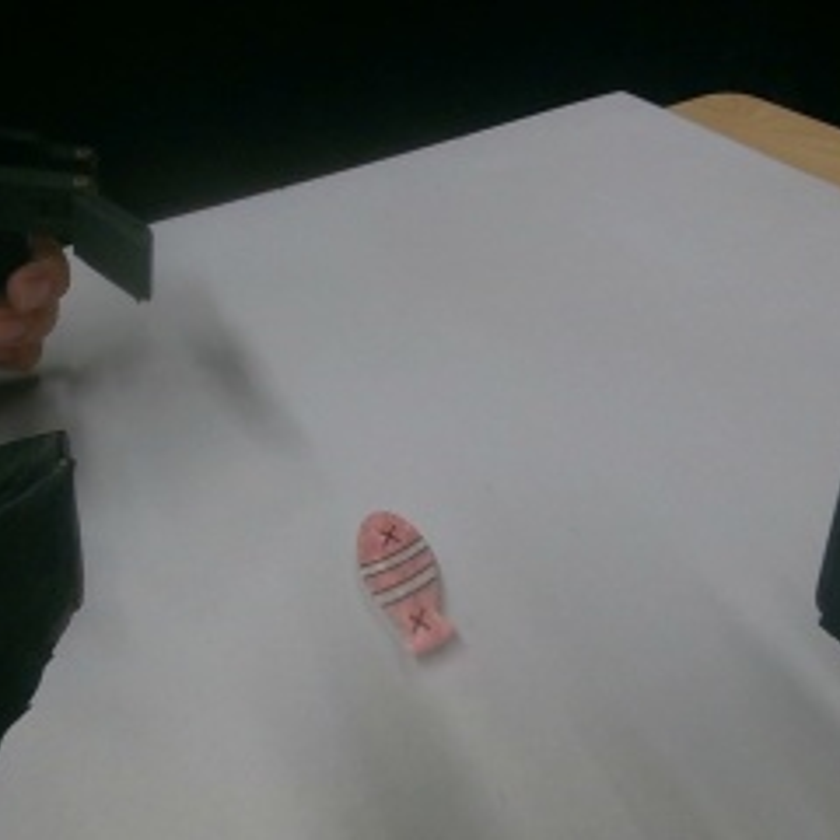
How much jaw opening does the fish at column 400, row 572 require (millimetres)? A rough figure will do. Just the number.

23

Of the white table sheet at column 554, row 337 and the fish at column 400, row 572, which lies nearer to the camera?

fish

